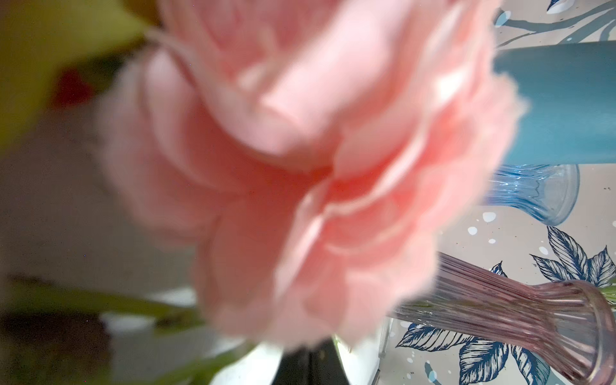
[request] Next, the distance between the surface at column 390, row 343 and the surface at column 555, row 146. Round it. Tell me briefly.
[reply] ~28 inches
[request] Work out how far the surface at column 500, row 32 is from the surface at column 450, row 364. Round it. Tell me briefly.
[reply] 30 inches
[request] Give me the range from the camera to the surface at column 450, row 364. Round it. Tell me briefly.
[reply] Estimated at 23 inches.
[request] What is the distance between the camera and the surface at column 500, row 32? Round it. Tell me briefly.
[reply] 17 inches.
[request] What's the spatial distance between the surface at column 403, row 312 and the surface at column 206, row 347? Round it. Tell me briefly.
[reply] Around 11 inches, point to point.
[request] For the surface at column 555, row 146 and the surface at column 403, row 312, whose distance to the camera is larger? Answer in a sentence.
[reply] It's the surface at column 403, row 312.
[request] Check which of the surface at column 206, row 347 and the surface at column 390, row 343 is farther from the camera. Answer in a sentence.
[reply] My answer is the surface at column 390, row 343.
